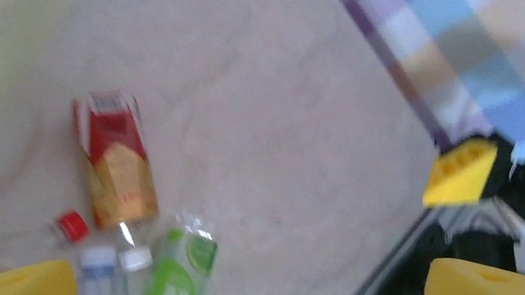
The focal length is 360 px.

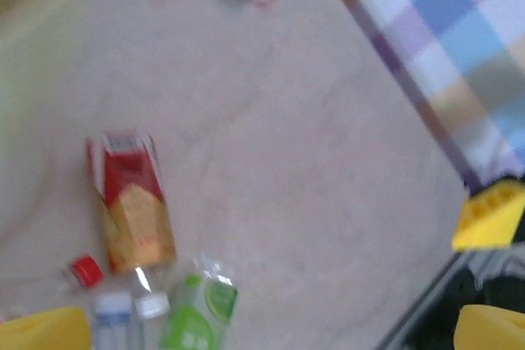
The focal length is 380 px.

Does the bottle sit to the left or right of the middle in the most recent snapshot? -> left
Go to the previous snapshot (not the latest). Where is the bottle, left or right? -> left
